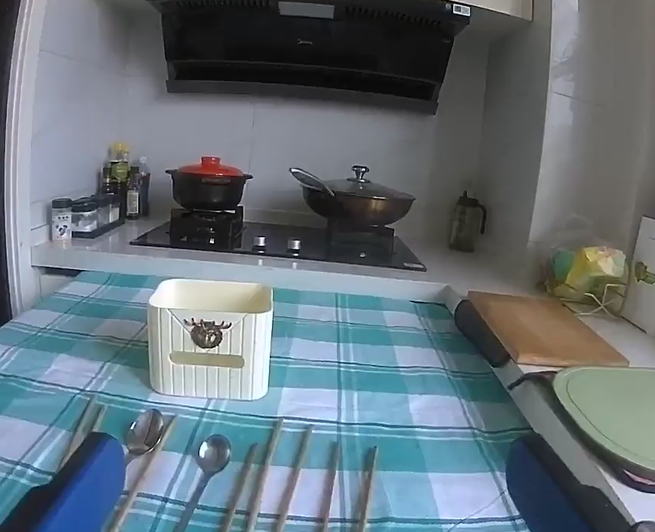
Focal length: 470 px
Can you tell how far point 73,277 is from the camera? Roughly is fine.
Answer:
Somewhere near 41 inches.
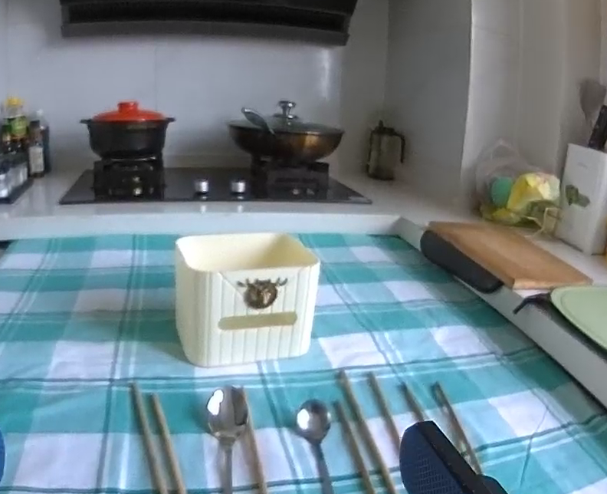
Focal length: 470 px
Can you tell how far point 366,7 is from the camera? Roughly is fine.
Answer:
Somewhere near 60 inches.
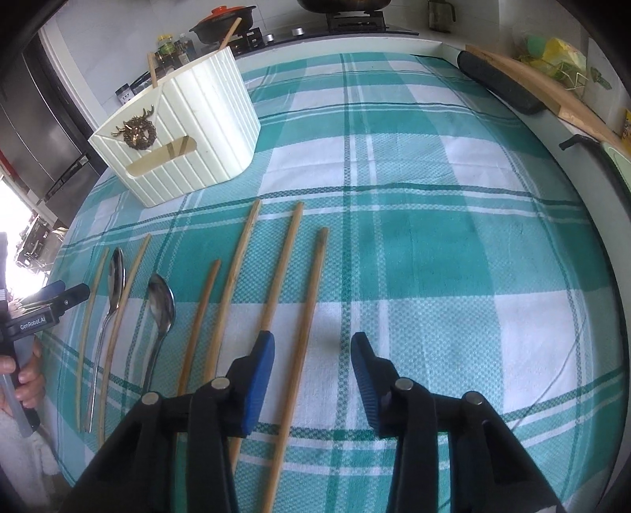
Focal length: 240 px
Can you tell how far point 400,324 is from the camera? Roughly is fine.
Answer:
Somewhere near 5 inches.
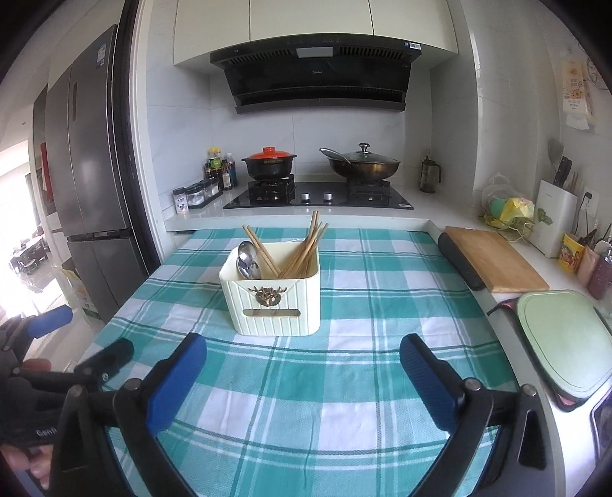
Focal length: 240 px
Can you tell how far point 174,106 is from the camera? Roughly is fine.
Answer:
Somewhere near 31 inches.
